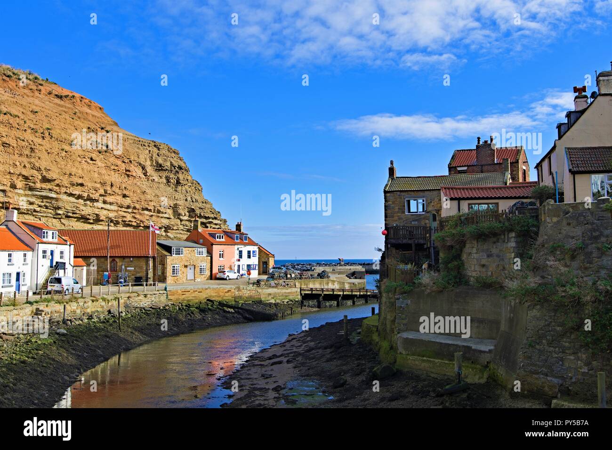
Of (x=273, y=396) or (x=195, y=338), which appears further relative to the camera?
(x=195, y=338)

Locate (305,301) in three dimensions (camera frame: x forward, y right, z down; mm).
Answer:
(56719, -28, 9193)

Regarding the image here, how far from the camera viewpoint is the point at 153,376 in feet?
81.8

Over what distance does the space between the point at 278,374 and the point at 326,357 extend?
122 inches

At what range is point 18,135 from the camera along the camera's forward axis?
6788cm

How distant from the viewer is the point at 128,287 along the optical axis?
44.6 metres

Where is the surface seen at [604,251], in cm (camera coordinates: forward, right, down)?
(1418, 896, 80)

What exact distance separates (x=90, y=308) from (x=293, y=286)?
26.3 m

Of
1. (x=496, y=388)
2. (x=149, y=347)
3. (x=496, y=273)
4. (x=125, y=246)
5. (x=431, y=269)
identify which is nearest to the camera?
(x=496, y=388)

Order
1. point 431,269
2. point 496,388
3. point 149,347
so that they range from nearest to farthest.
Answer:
point 496,388 < point 431,269 < point 149,347

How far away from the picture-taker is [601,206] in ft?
48.0

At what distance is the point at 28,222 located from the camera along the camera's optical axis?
142ft

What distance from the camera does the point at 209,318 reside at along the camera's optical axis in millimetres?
44031

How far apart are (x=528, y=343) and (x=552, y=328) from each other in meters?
0.83

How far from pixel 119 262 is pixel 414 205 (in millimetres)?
35577

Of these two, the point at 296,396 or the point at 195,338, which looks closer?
the point at 296,396

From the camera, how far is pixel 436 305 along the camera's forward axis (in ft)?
63.9

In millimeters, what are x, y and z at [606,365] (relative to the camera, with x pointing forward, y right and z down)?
(12812, 8160, 3802)

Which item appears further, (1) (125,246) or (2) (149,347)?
(1) (125,246)

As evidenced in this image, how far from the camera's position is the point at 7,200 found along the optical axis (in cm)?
6019

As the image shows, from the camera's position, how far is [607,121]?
22859 mm

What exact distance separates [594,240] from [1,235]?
133 feet

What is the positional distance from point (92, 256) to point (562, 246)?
1961 inches
